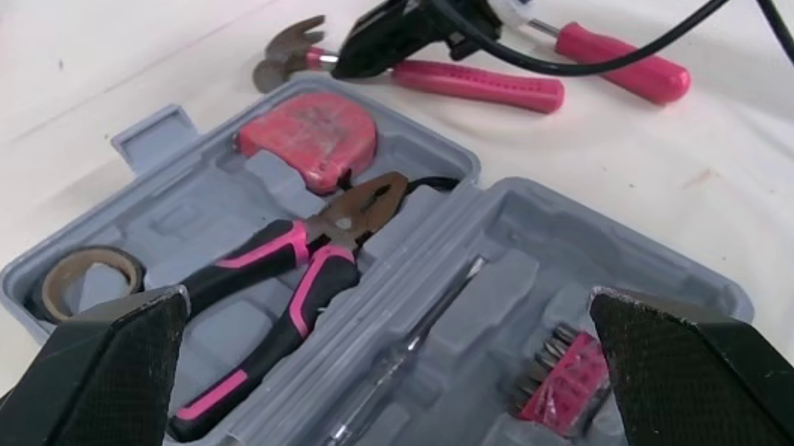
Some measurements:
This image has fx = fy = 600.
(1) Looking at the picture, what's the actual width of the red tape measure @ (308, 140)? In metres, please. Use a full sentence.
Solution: To grasp the red tape measure @ (308, 140), the gripper must open about 0.059 metres.
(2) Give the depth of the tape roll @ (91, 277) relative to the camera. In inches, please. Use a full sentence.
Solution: In camera coordinates, the tape roll @ (91, 277) has a depth of 9.8 inches.
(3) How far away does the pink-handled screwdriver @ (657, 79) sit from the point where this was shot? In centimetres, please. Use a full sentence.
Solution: The distance between the lens and the pink-handled screwdriver @ (657, 79) is 35.6 centimetres.
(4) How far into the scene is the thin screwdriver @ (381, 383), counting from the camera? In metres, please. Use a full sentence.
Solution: The thin screwdriver @ (381, 383) lies at roughly 0.222 metres from the camera.
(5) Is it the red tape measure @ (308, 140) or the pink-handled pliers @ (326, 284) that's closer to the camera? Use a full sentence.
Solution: Between the red tape measure @ (308, 140) and the pink-handled pliers @ (326, 284), the one closer to the camera is the pink-handled pliers.
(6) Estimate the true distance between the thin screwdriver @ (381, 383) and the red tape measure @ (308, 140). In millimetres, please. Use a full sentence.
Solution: The segment joining the thin screwdriver @ (381, 383) and the red tape measure @ (308, 140) has a length of 131 millimetres.
